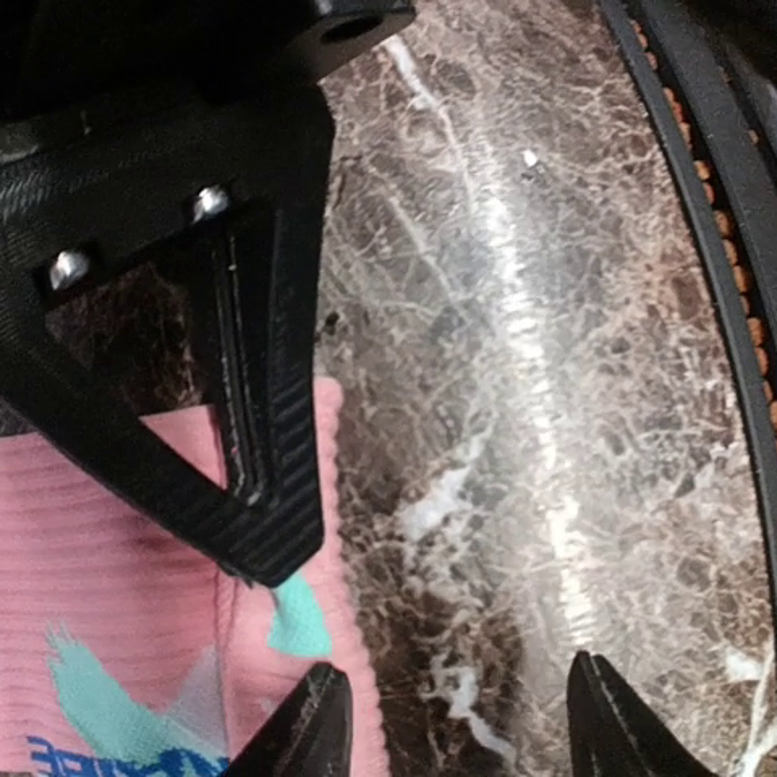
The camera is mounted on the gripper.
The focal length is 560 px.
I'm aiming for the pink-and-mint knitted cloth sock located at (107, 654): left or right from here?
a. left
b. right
a
